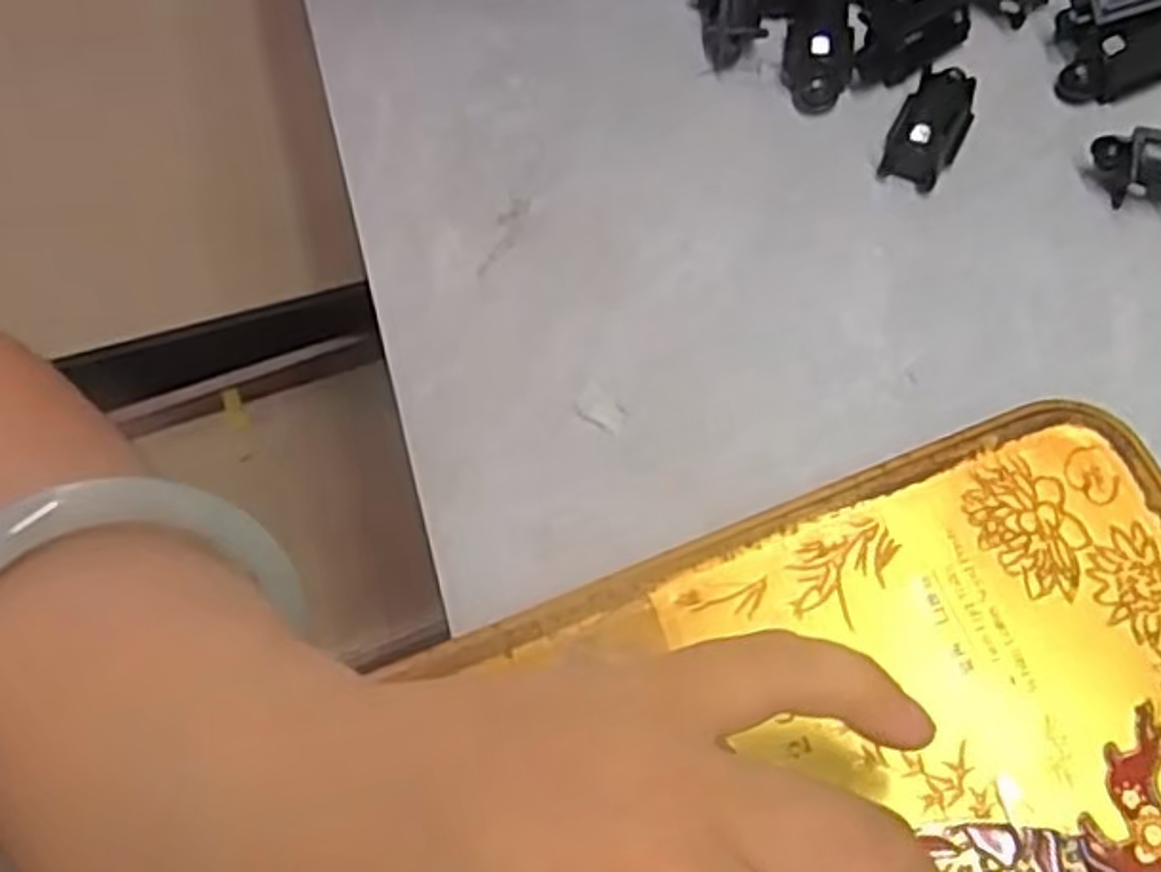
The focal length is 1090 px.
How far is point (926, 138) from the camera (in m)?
0.270
